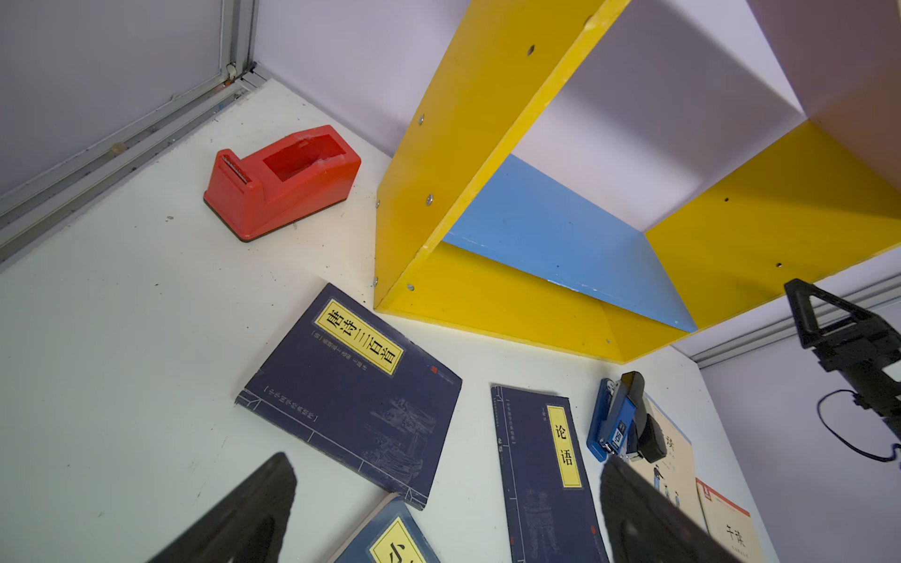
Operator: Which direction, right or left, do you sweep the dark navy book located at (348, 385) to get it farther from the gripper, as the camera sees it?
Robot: left
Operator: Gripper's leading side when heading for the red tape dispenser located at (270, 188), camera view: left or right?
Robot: left
